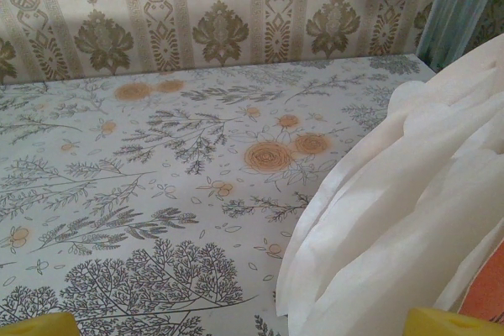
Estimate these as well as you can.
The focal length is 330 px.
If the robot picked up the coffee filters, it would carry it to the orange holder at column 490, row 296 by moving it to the right in the frame.
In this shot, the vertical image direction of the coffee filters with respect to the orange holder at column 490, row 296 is up.
